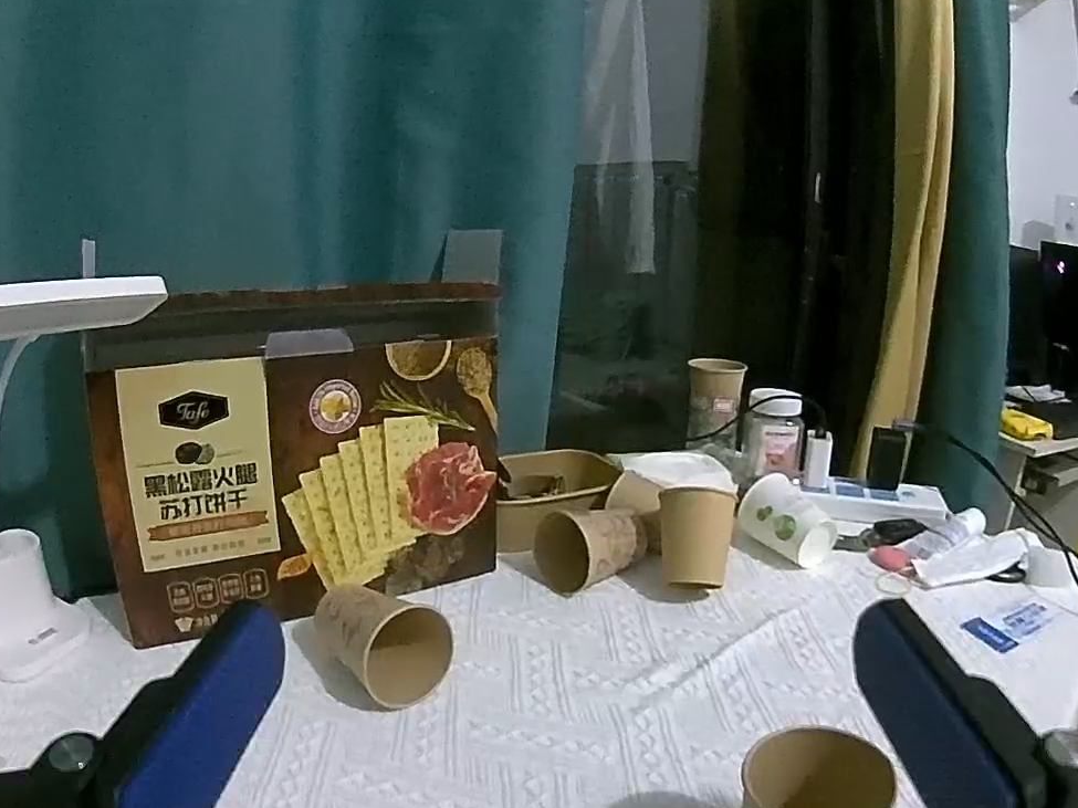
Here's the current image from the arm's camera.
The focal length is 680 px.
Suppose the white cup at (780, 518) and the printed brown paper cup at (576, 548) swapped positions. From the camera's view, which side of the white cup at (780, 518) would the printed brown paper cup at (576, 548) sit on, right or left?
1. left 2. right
2
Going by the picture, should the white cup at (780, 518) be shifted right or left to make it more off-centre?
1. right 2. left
1
